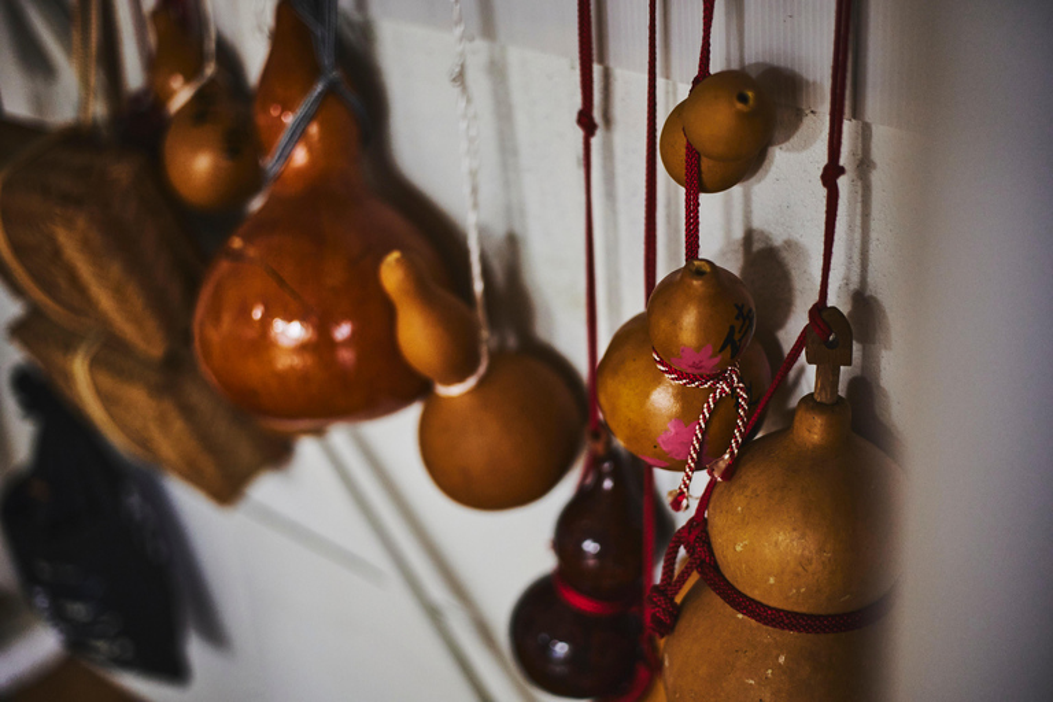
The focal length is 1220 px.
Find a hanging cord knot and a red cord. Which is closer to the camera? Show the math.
Hanging cord knot: pixel (719, 392), depth ≈ 53.9 cm
Red cord: pixel (588, 601), depth ≈ 65.6 cm
Compare the depths: 53.9 < 65.6
Closer to the camera: hanging cord knot
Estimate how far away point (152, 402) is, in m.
0.896
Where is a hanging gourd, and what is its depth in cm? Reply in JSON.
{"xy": [479, 402], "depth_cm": 65.9}
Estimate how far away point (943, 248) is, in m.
0.507
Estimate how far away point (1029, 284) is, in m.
0.472
